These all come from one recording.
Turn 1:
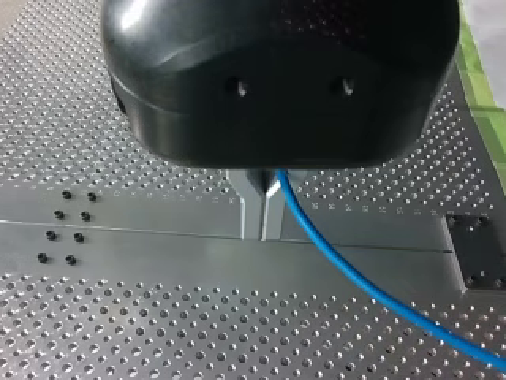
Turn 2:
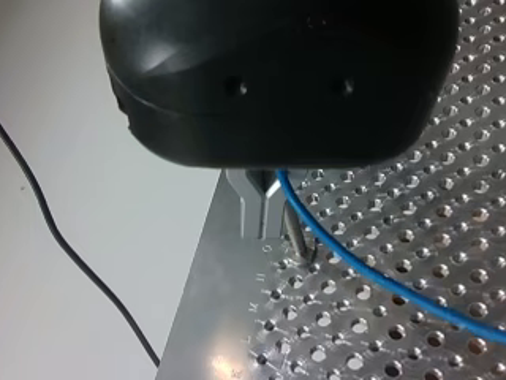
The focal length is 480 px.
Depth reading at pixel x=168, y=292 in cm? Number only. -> 101.9
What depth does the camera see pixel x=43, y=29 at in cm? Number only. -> 171.5
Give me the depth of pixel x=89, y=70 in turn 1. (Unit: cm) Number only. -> 73.4
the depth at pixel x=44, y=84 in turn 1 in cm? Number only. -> 70.4
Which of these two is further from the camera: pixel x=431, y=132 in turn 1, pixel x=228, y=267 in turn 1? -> pixel x=431, y=132 in turn 1
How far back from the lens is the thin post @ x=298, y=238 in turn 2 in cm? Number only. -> 28.4
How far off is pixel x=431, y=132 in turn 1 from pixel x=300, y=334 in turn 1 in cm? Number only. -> 36.6
